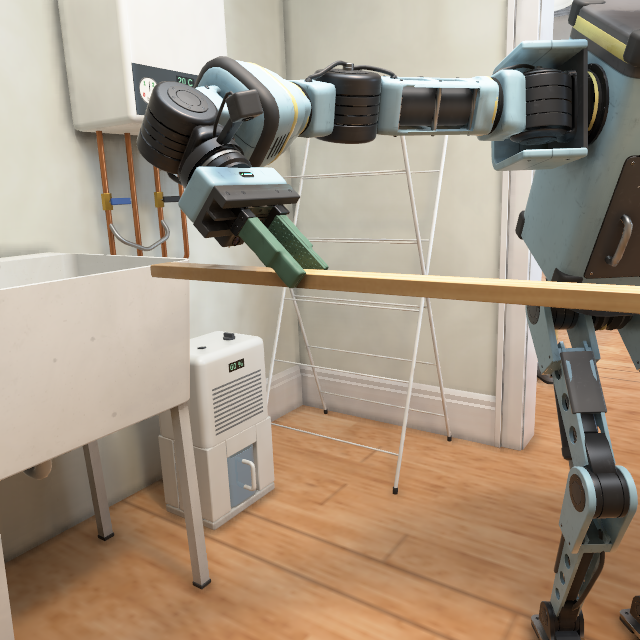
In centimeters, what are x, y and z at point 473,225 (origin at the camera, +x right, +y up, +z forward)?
(57.3, 35.3, 213.4)

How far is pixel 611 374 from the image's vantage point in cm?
302.2

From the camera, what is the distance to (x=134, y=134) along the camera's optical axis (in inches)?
71.42

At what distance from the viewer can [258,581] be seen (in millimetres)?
1513

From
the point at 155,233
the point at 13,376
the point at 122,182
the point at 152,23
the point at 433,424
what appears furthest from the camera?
the point at 433,424

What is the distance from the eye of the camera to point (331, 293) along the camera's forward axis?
2558mm

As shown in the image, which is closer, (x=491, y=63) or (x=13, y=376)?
(x=13, y=376)

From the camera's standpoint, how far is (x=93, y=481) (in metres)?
1.674

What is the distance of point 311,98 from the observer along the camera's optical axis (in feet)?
2.418

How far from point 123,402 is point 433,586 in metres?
0.910

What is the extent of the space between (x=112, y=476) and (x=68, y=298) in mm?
1036

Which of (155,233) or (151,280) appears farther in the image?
(155,233)

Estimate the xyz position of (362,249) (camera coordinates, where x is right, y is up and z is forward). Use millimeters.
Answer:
(180, 299, 2423)

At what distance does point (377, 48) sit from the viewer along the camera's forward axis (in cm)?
220.5

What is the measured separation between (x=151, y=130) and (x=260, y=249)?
17.2 cm

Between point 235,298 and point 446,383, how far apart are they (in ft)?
3.039

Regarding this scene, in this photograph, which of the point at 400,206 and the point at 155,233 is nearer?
the point at 155,233

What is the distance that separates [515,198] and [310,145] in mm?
917

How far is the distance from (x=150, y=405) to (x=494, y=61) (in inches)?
63.88

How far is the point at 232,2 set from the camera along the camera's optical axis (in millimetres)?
2162

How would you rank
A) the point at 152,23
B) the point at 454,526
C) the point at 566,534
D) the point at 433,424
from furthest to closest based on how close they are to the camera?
the point at 433,424, the point at 454,526, the point at 152,23, the point at 566,534

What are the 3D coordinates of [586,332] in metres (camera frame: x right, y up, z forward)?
(0.542, -0.025, 1.162)

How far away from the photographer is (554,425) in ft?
7.921
